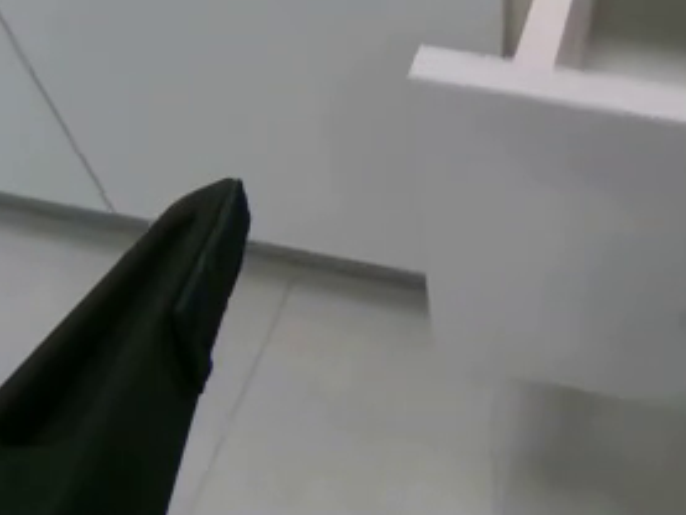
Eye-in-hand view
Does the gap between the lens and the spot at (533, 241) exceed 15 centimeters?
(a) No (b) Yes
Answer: (b) Yes
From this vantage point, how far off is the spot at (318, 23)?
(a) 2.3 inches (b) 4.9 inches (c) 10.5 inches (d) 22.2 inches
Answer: (d) 22.2 inches
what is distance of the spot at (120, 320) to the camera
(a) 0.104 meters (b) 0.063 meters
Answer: (a) 0.104 meters
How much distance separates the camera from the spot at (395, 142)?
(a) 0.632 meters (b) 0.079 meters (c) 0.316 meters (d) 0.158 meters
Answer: (a) 0.632 meters
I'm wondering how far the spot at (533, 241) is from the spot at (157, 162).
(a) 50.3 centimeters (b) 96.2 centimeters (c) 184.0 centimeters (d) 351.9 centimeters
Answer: (a) 50.3 centimeters
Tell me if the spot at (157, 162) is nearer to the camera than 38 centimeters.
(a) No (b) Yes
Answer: (a) No
